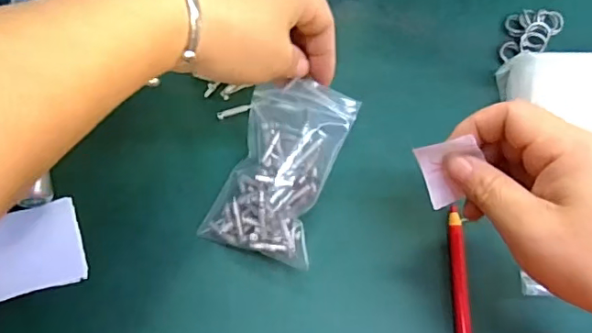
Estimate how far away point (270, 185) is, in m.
0.309
